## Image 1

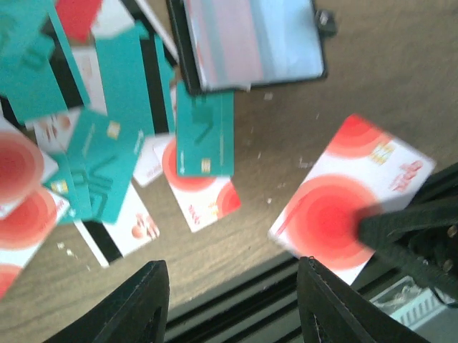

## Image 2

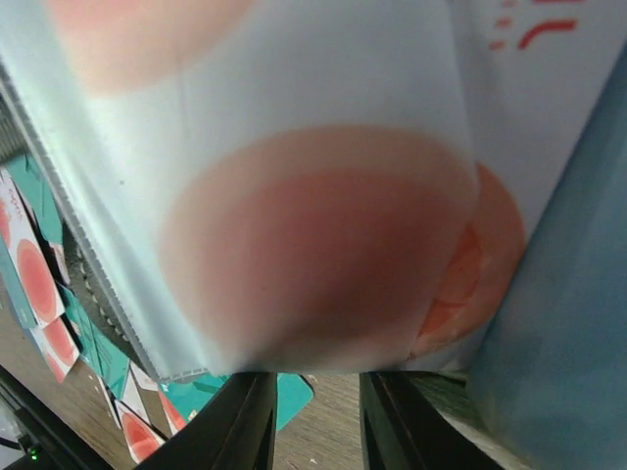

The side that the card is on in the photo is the left.
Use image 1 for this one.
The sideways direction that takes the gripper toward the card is left.
